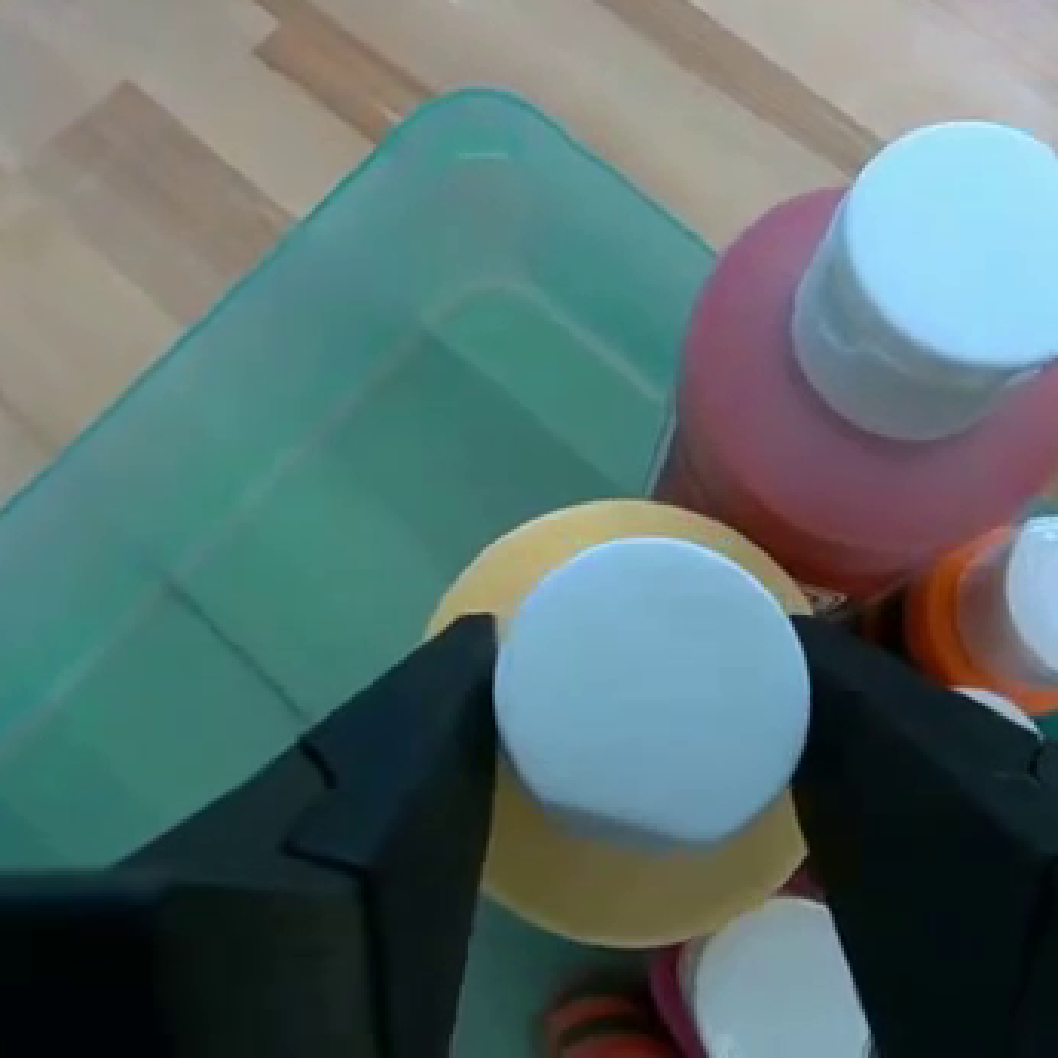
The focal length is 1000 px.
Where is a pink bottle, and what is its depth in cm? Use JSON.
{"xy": [906, 298], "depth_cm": 9.2}
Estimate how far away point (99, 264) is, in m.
0.26
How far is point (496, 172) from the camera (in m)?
0.27
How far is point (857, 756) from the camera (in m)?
0.09
